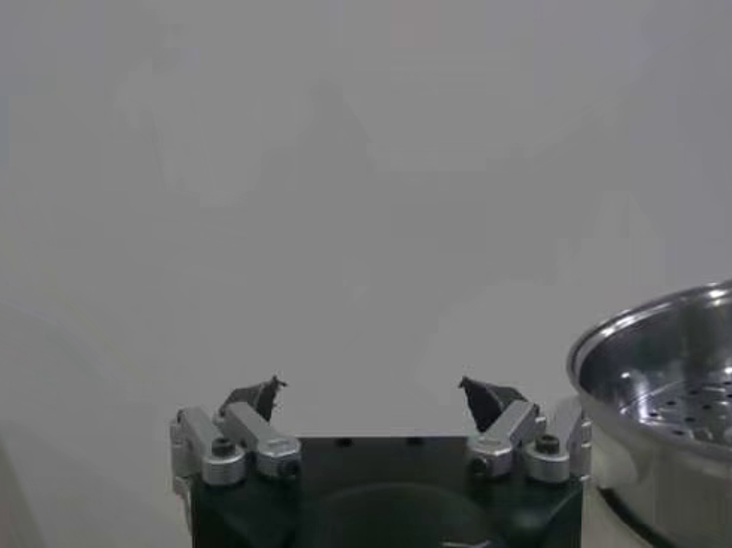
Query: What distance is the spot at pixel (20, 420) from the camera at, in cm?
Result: That's 60.4 cm.
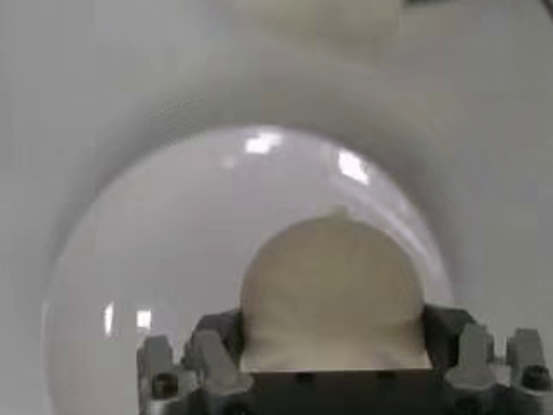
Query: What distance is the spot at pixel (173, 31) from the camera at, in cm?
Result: That's 46.4 cm.
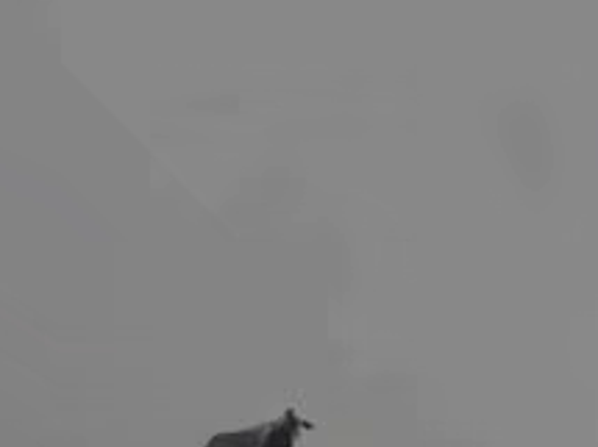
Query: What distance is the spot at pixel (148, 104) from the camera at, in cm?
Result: That's 61.2 cm.
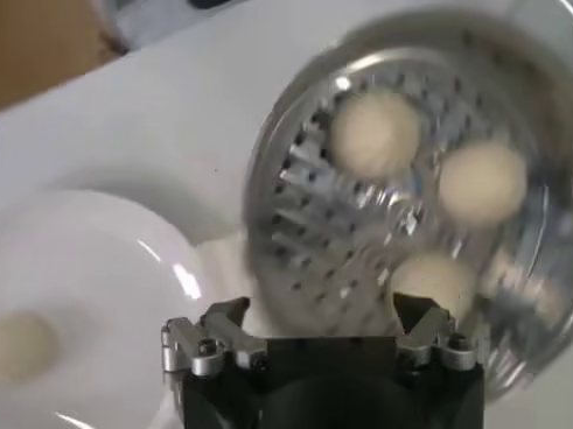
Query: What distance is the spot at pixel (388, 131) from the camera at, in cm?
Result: That's 29.4 cm.
